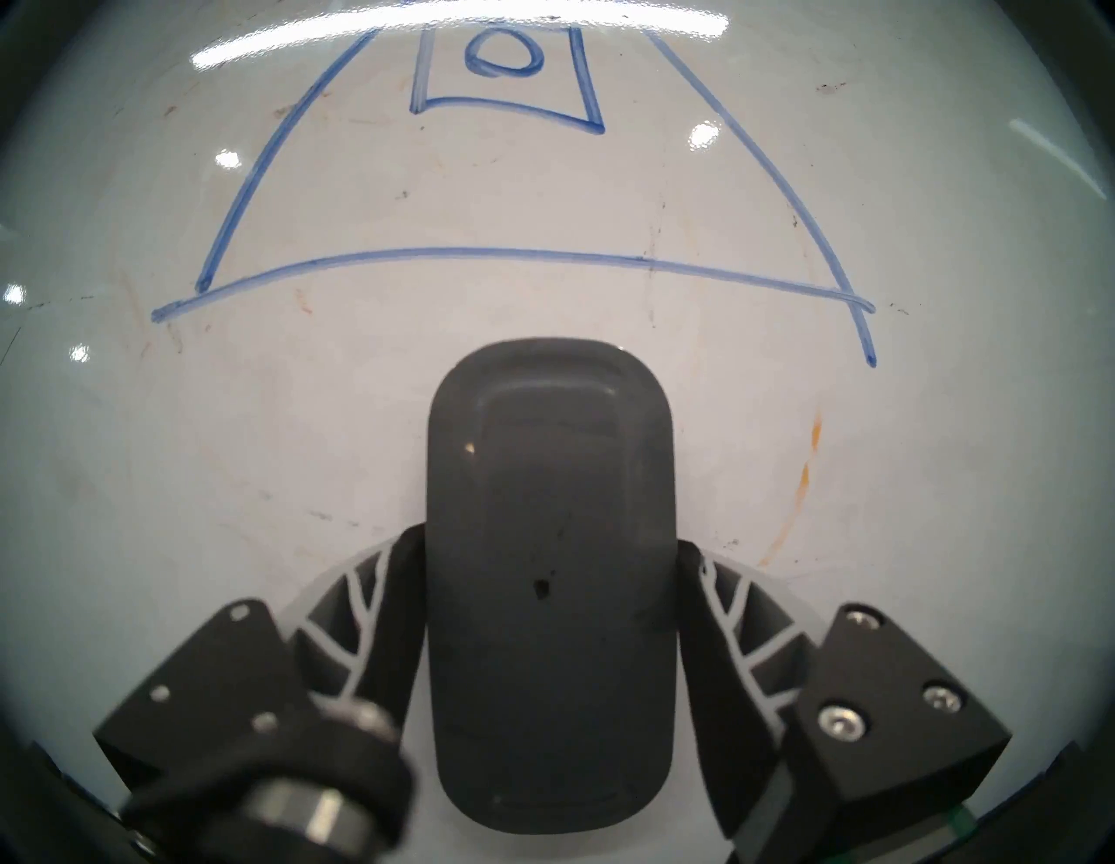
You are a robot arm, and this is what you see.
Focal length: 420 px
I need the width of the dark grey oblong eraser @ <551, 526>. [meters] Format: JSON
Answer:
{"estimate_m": 0.057}
